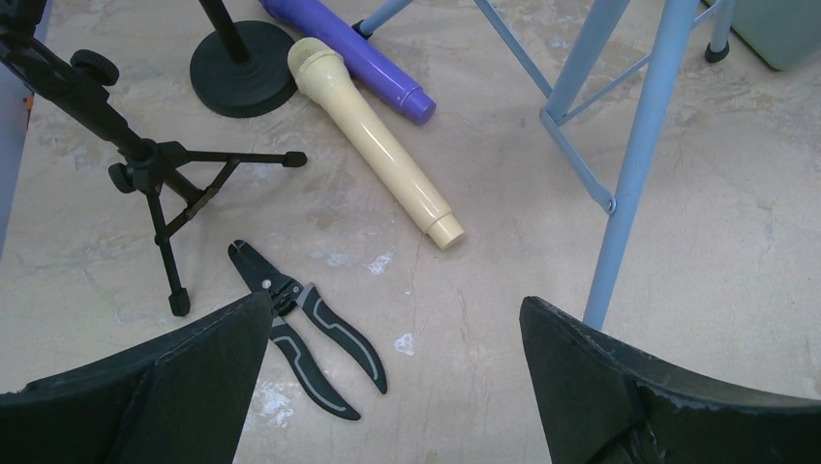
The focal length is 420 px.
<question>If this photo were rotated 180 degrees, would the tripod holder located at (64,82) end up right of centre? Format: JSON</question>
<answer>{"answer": "yes"}</answer>
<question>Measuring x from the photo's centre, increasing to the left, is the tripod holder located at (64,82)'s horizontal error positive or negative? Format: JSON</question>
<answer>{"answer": "positive"}</answer>
